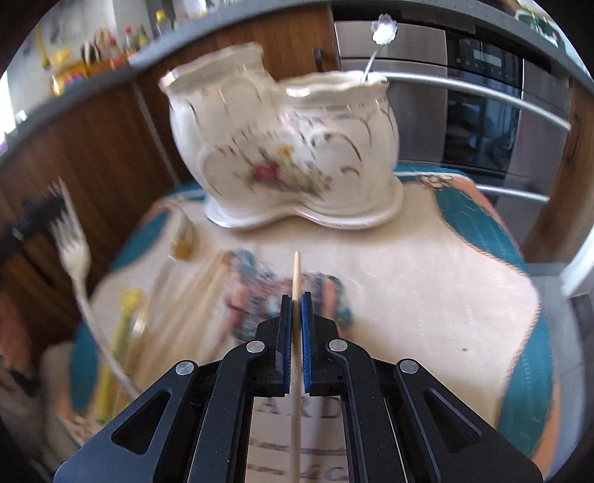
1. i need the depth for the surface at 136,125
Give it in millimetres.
400 millimetres
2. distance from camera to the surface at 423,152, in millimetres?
391 millimetres
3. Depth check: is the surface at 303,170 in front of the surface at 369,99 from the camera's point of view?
no
